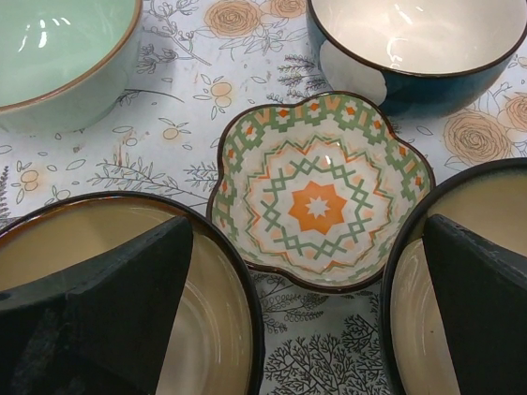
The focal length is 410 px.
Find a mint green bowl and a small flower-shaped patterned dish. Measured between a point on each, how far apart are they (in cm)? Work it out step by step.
Mint green bowl: pixel (24, 11), depth ≈ 22.6 cm
Small flower-shaped patterned dish: pixel (325, 182), depth ≈ 20.1 cm
Offset across the image ≈ 19.4 cm
Depth offset = 22.6 − 20.1 = 2.5 cm
Distance = √(offset across the image² + depth offset²) = √(19.4² + 2.5²) = 19.6 cm
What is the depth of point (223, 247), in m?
0.153
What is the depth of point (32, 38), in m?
0.232
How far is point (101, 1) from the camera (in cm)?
21.9
